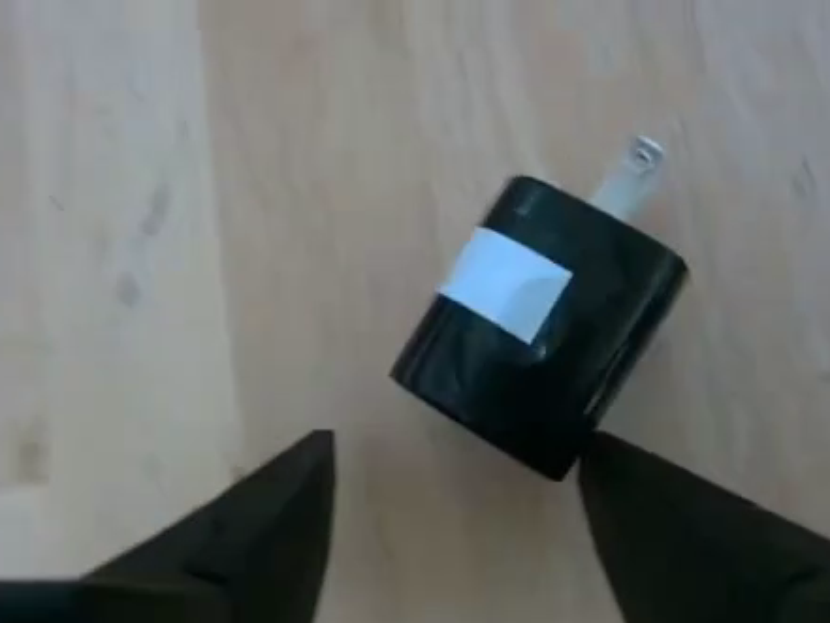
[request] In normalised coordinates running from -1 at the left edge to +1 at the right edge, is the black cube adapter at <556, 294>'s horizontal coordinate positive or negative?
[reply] positive
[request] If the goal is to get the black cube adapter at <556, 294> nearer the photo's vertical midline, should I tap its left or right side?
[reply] right
